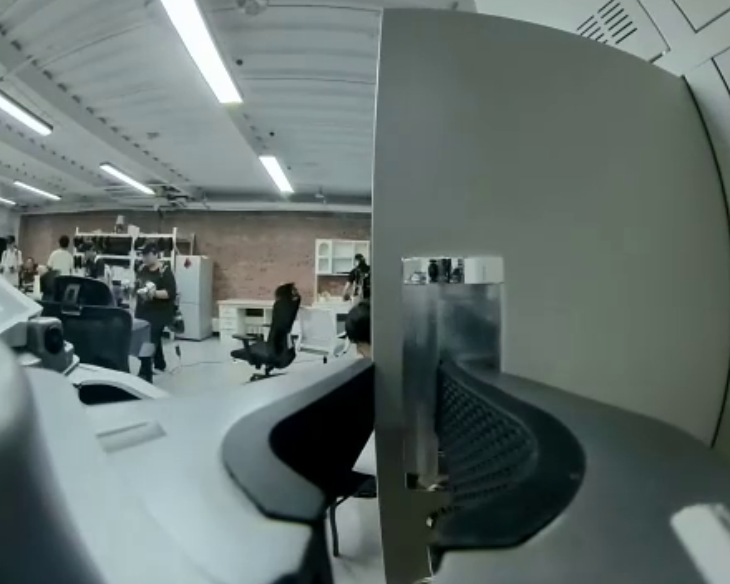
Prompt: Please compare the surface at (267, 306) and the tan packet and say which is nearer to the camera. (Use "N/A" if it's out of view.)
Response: N/A

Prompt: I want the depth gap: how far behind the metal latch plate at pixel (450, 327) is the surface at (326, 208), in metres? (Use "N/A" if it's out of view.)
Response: 4.51 m

